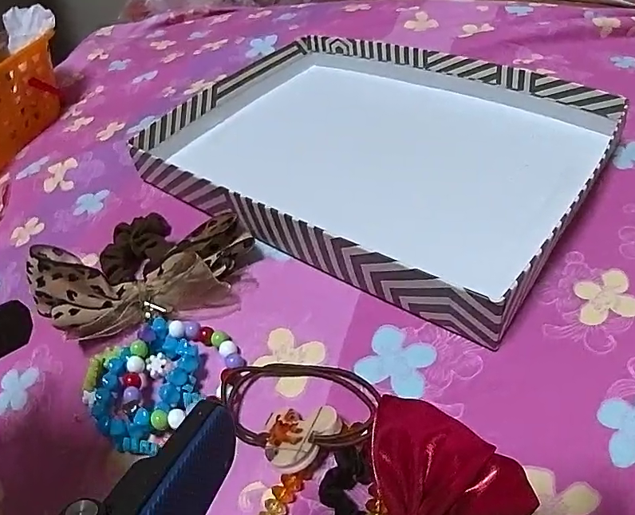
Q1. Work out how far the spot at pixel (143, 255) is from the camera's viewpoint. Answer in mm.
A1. I'd estimate 306 mm.

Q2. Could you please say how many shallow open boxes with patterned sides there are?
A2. There is one shallow open box with patterned sides.

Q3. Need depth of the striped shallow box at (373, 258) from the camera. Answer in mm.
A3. Depth: 230 mm.

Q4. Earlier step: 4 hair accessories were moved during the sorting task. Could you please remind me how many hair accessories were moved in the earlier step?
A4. 4 hair accessories

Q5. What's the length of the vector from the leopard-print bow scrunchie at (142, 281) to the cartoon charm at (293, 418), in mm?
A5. They're about 130 mm apart.

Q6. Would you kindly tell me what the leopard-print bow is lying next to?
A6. The leopard-print bow is lying next to the colorful beaded bracelets.

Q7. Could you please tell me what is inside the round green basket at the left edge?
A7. The basket is orange, not green.

